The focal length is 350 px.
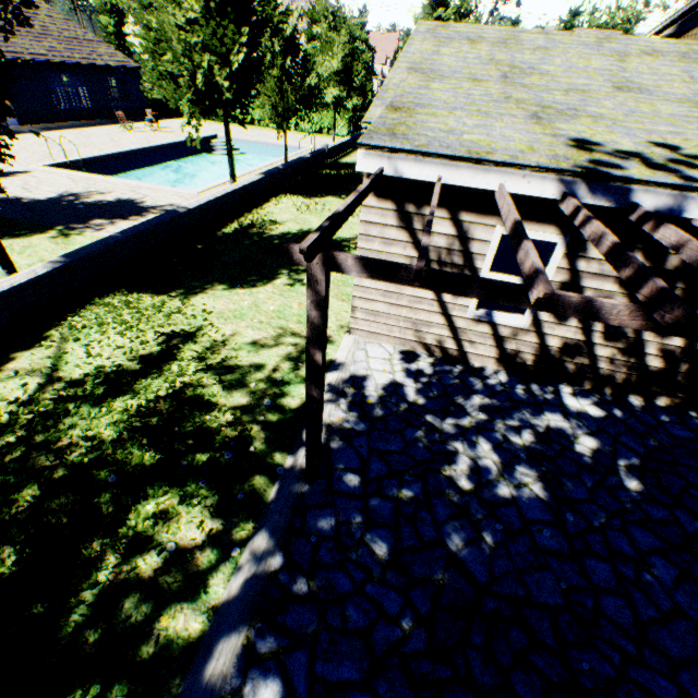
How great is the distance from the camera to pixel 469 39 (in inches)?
396

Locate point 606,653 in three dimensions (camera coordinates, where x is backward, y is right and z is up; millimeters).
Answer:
(-3326, 2458, -2905)

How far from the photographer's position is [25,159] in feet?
52.8

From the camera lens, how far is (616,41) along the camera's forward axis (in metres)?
9.99

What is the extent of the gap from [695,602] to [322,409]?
4.50m

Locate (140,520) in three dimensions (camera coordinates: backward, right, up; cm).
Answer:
(-388, -232, -191)

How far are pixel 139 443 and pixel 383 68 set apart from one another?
96.7 metres

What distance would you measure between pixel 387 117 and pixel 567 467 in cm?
597

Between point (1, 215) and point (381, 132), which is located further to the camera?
point (1, 215)

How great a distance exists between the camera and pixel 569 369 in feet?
20.7

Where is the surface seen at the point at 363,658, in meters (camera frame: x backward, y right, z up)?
(-3.16, 0.13, -2.80)

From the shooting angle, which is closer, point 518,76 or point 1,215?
point 518,76

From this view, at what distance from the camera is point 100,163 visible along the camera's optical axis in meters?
18.0

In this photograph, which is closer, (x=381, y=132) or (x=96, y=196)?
(x=381, y=132)

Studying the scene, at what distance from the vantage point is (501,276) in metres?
5.63

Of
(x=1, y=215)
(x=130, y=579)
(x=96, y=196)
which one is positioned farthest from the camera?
(x=96, y=196)

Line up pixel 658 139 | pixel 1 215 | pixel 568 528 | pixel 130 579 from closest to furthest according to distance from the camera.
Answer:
pixel 130 579
pixel 568 528
pixel 658 139
pixel 1 215

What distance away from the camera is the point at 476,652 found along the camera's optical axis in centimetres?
325

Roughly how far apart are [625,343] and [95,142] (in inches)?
1073

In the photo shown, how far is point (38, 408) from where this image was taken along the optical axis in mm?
5020

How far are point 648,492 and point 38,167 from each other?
22.5 m

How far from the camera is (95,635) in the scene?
3135 millimetres

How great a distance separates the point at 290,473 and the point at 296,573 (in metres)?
1.13
